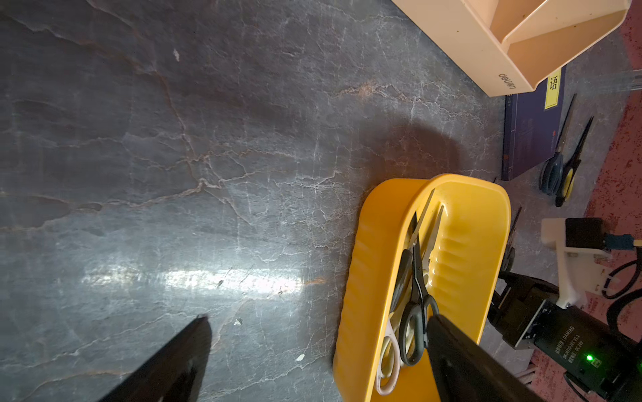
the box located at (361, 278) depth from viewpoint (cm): 19.8
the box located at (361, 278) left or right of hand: right
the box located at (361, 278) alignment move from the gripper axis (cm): 3.8 right, then 6.0 down
